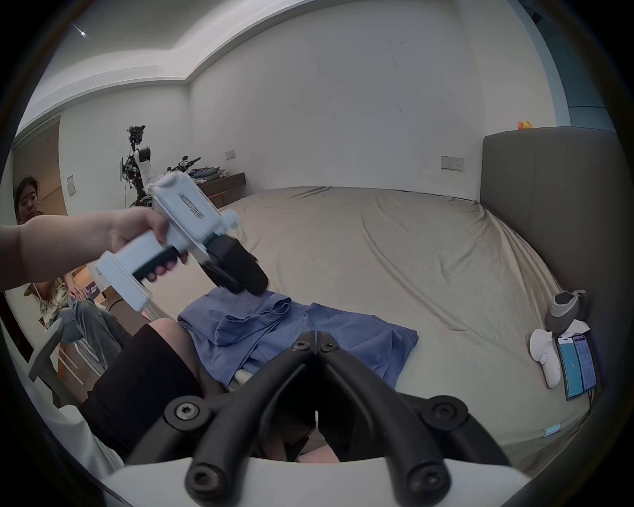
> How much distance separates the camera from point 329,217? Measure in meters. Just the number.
0.859
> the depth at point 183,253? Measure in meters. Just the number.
0.230
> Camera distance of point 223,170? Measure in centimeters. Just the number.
185.7
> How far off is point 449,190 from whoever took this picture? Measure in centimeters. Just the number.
112.5
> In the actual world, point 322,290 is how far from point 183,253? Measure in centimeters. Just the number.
29.2
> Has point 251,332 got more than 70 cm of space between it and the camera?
no
